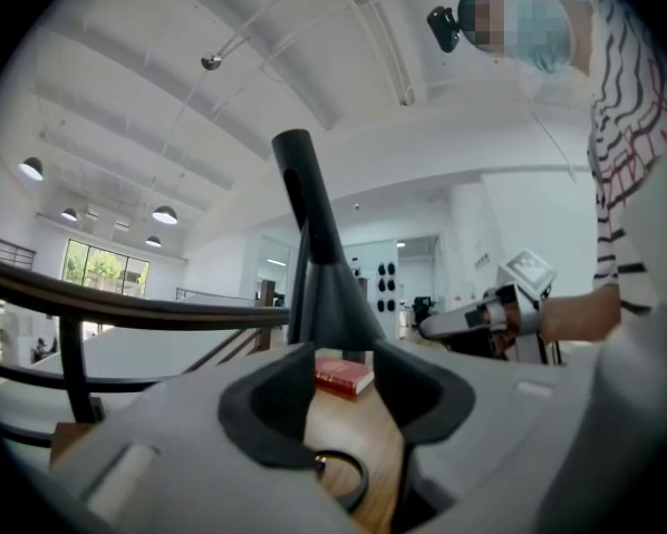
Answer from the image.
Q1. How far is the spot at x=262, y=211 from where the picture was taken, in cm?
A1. Roughly 324.8 centimetres.

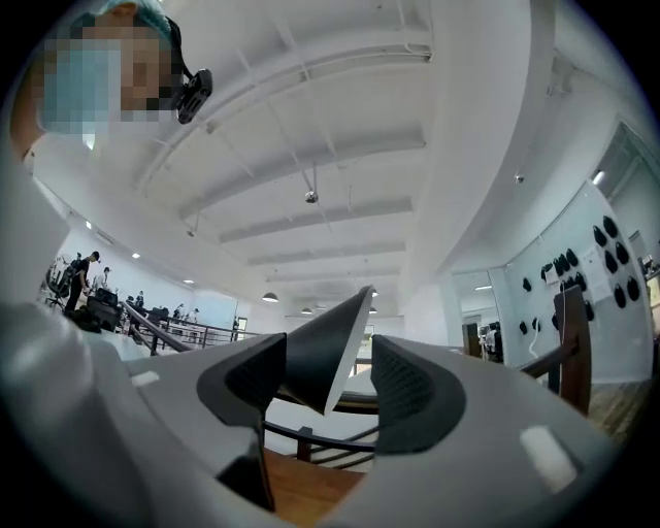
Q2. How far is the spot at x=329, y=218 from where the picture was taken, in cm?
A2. Roughly 425.9 centimetres.

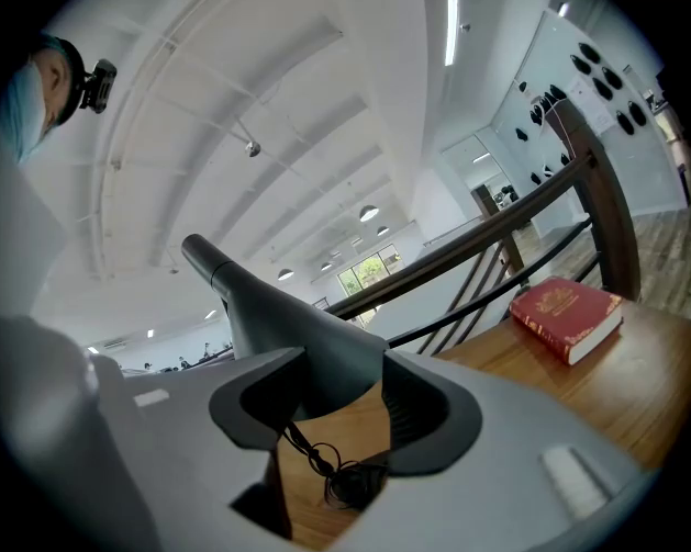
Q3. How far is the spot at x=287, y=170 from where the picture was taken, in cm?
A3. Roughly 357.6 centimetres.

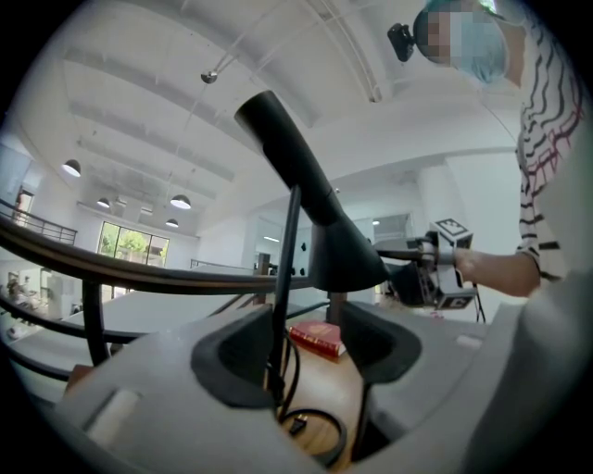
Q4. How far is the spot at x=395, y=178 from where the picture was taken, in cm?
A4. Roughly 369.6 centimetres.

